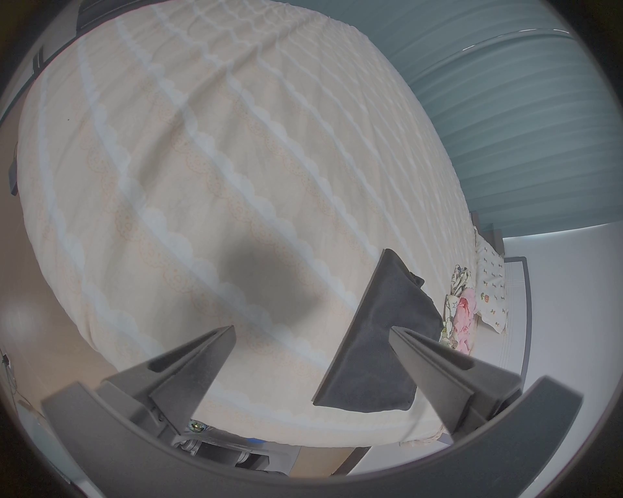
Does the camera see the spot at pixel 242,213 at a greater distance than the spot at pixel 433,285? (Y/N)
N.

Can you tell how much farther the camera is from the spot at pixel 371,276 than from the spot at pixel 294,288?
6.4 cm.

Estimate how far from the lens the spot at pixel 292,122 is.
17.3 cm.

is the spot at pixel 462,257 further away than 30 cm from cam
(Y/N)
Y.

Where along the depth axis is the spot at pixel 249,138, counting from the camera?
14.4 cm.

